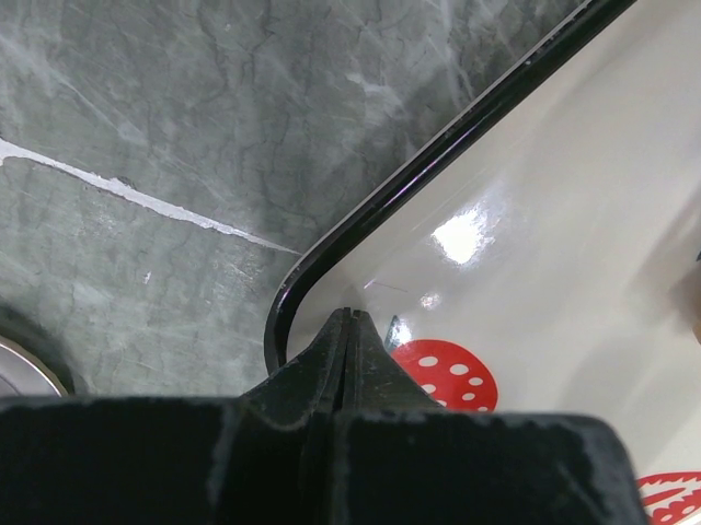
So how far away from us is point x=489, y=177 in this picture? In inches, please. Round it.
5
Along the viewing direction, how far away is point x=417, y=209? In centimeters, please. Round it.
14
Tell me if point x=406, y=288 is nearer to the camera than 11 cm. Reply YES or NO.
NO
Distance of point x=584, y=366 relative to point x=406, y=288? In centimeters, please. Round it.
8
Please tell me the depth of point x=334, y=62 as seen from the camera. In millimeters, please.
121
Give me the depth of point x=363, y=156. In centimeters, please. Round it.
13
